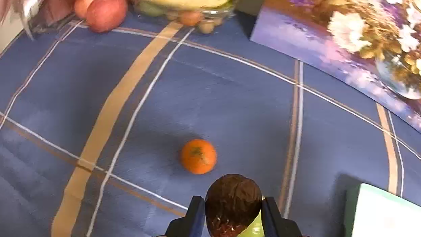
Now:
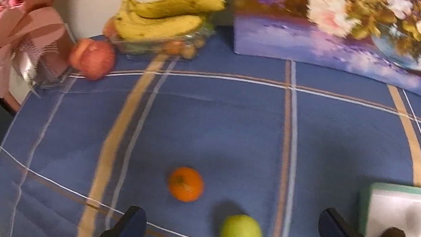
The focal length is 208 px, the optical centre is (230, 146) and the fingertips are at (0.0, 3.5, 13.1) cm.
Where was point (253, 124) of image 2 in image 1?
[264, 110]
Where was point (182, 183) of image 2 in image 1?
[197, 154]
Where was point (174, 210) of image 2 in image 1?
[181, 181]
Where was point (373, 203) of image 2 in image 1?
[357, 202]
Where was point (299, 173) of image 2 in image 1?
[300, 164]
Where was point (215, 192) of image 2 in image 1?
[223, 167]
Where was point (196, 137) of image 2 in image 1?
[208, 111]
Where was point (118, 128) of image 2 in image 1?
[124, 87]
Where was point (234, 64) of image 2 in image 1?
[247, 49]
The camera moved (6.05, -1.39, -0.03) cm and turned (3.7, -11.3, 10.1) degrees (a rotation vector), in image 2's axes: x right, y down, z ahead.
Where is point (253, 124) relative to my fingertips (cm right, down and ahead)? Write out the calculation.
Match in image 1: (264, 110)
Lens distortion: small
Corrected for the turn = (264, 110) rotated by (-3.7, 11.3, -10.1) degrees = (301, 113)
Disparity in x = 301 − 253 = 48 px
Pixels from centre = 301 − 230 = 71 px
Depth = (focal length × move right − pixels from centre × move ahead) ÷ disparity = (208 × 6.05 − 71 × (-0.03)) ÷ 48 = (1258.4 − (-2.13)) ÷ 48 = 1260.53 ÷ 48 = 26.3 cm
Right of the camera = (x − centre x) × depth ÷ focal length = (253 − 230) × 26.3 ÷ 208 = 2.9 cm
Down from the camera = (y − centre y) × depth ÷ focal length = (124 − 146) × 26.3 ÷ 208 = -2.8 cm
Offset = (right, down, depth) − fingertips = (2.9, -2.8, 26.3) − (0.0, 3.5, 13.1) = (2.9, -6.3, 13.2) cm
Is that point where the fingertips would close? no
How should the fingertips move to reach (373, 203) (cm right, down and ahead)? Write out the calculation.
Match in image 1: (357, 202)
Lens distortion: noticeable, but triangulation still works here
Corrected for the turn = (357, 202) rotated by (-3.7, 11.3, -10.1) degrees = (436, 196)
Disparity in x = 436 − 373 = 63 px
Pixels from centre = 436 − 230 = 206 px
Depth = (focal length × move right − pixels from centre × move ahead) ÷ disparity = (208 × 6.05 − 206 × (-0.03)) ÷ 63 = (1258.4 − (-6.18)) ÷ 63 = 1264.58 ÷ 63 = 20.1 cm
Right of the camera ≈ 17.2 cm
Down from the camera ≈ 6.9 cm
Offset = (right, down, depth) − fingertips = (17.2, 6.9, 20.1) − (0.0, 3.5, 13.1) = (17.2, 3.4, 7.0) cm
Is that point where the fingertips would close? no
